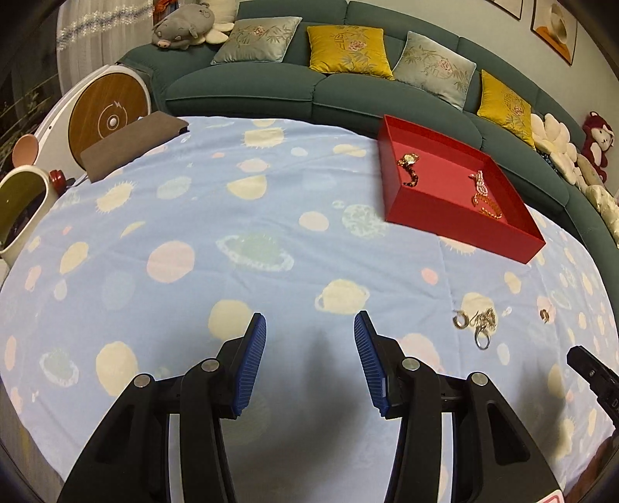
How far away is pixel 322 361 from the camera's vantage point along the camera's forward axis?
15.6 centimetres

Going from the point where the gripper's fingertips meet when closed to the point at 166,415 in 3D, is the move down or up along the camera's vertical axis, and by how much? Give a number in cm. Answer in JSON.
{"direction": "down", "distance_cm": 2.1}

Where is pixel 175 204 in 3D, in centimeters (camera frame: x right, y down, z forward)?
(-15.0, -6.2, 23.2)

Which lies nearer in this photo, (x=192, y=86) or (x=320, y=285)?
(x=320, y=285)

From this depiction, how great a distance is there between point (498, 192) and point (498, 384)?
13.26 inches

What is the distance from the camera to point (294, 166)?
11.56 inches

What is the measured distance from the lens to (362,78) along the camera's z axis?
2.669 ft

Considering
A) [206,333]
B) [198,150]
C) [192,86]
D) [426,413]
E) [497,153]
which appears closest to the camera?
[426,413]

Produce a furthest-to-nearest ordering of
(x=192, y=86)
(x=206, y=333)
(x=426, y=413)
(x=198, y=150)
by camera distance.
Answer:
1. (x=192, y=86)
2. (x=198, y=150)
3. (x=206, y=333)
4. (x=426, y=413)

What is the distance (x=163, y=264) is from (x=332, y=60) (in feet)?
3.876

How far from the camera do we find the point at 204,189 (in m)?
0.250

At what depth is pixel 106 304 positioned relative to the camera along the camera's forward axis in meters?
0.152

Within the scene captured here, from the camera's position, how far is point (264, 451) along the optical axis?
0.113 m

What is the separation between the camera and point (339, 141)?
0.357m

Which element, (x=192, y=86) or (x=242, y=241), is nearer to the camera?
(x=242, y=241)

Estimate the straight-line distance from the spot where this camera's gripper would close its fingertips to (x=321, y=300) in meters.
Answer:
0.056

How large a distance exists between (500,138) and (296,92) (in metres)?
0.909

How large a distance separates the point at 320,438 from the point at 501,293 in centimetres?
24.1

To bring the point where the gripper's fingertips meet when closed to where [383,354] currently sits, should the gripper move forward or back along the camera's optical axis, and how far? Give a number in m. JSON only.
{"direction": "back", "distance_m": 0.046}

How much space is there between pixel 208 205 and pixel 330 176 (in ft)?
0.497

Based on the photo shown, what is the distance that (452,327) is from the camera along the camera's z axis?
0.591ft

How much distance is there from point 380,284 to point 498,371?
14.9cm

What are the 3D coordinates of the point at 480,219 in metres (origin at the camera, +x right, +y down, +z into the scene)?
(0.186, -0.044, 0.213)

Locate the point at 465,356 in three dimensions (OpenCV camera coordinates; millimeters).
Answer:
(134, 83, 163)

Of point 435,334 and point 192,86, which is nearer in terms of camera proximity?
point 435,334

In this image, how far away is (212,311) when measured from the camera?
16.8cm

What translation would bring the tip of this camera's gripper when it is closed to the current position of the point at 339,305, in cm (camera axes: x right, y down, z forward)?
(2.2, 0.1, 5.3)
